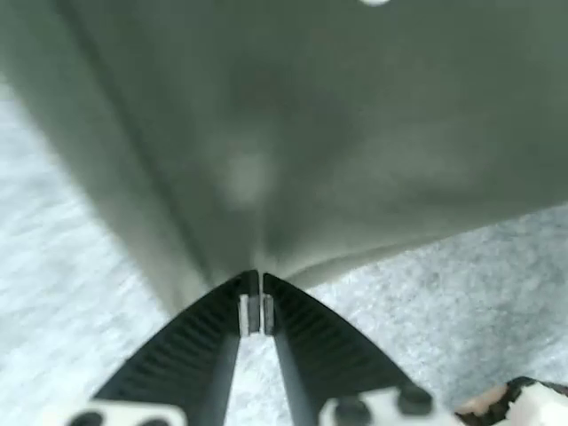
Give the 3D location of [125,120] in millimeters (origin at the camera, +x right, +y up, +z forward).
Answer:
(-42, 25, 107)

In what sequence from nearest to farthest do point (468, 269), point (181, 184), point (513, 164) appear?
point (181, 184), point (513, 164), point (468, 269)

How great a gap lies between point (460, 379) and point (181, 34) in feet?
0.70

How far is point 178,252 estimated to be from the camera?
0.14 meters

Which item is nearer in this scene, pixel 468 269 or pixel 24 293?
pixel 24 293

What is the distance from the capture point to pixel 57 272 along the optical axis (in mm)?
133

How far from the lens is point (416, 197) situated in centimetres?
14.3

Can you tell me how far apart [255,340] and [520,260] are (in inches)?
4.65

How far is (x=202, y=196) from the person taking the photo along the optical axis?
0.413 feet

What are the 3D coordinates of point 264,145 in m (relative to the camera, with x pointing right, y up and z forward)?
(-0.006, 0.020, 0.120)

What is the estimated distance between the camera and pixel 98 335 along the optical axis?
0.15 meters

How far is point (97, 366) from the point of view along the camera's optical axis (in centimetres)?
16.2

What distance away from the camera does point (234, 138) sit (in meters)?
0.12

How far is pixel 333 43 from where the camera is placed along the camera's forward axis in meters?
0.11

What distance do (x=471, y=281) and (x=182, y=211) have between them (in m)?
0.13

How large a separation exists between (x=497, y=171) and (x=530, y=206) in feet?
0.09

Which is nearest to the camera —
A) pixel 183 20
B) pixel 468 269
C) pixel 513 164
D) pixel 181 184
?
pixel 183 20

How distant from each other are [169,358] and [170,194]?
0.05 meters

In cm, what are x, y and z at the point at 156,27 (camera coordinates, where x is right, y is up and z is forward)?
(-3.0, 4.4, 9.6)

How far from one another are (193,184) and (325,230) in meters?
0.05

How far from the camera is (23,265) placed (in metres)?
0.13

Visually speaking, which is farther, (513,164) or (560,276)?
(560,276)

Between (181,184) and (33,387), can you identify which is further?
(33,387)
